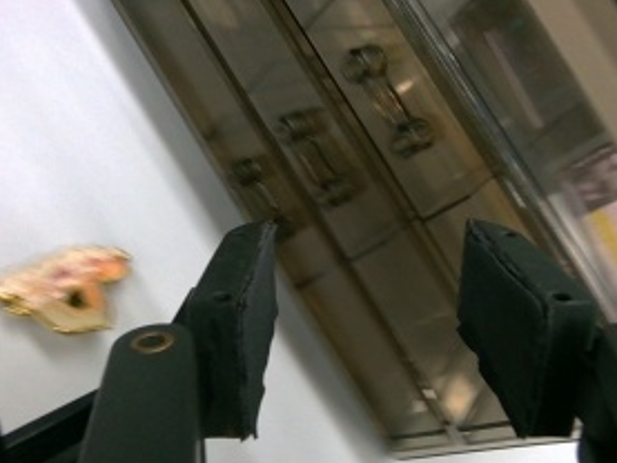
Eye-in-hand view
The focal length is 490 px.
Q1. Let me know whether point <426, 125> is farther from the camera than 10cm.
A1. yes

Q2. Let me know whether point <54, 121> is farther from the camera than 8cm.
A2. yes

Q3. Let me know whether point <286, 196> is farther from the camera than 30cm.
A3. no

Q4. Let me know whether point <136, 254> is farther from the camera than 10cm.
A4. yes

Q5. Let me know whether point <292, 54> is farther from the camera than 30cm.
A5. no

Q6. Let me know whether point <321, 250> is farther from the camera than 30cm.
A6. no

